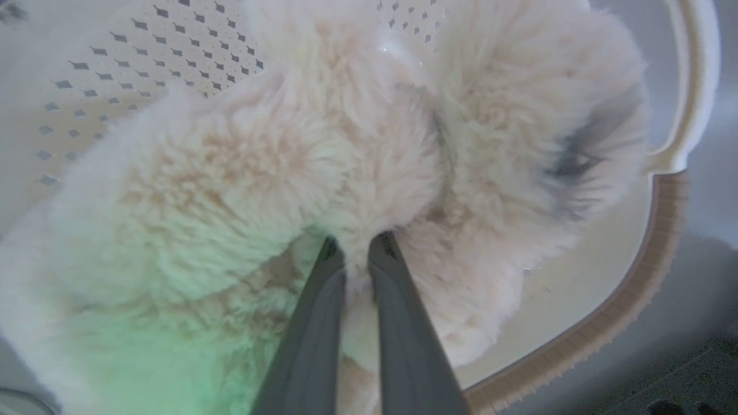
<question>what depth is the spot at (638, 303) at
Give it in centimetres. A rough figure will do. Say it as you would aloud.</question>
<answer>Twelve centimetres</answer>
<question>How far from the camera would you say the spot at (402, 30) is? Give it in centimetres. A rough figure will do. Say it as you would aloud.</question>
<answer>Twenty-four centimetres</answer>
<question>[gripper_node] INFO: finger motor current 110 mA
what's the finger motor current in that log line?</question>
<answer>110 mA</answer>
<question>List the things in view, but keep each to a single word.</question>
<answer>Plush, basket, gripper</answer>
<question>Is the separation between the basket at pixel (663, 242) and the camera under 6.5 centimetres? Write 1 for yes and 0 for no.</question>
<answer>0</answer>
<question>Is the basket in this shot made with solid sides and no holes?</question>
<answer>No, its side is perforated with rows of small holes.</answer>
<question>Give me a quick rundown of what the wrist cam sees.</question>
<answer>Fluffy cream-colored plush material fills most of a pale perforated basket, with a greenish tint at the lower left. Two dark gripper fingers reach in from the bottom and close around part of the fluff. The basket sits on a grey surface.</answer>
